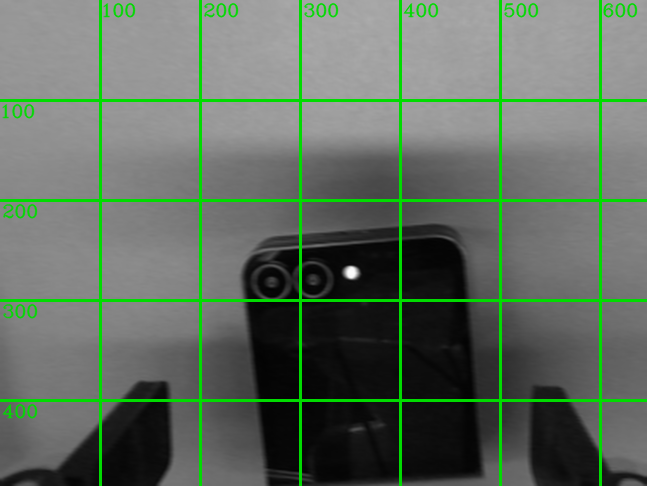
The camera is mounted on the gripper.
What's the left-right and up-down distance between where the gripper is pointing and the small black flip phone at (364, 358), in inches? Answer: 0.1 right; 0.1 up
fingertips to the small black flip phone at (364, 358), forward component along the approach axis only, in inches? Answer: 0.9
